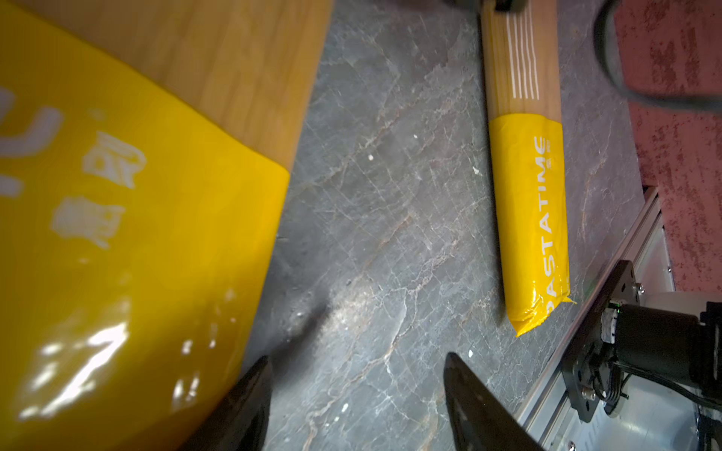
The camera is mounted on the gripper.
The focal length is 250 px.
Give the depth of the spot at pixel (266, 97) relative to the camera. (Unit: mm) 90 mm
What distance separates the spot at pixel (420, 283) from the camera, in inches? 6.4 in
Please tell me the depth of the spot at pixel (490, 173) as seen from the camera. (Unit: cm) 20.2 cm
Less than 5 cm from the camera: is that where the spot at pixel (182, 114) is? No
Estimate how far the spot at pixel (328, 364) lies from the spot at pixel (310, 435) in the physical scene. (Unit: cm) 3.1 cm
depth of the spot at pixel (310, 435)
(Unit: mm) 123 mm
